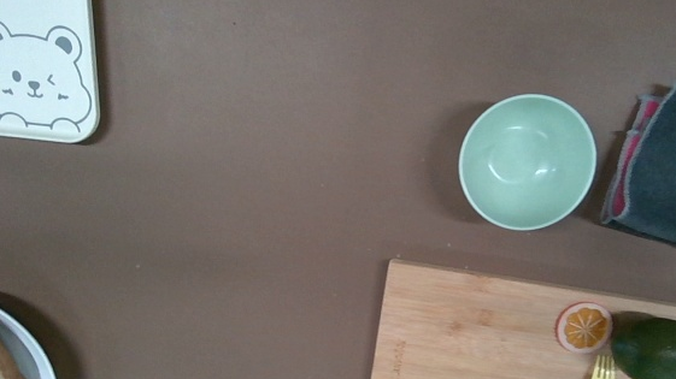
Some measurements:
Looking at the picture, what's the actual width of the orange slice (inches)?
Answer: 2.3 inches
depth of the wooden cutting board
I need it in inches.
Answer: 20.0 inches
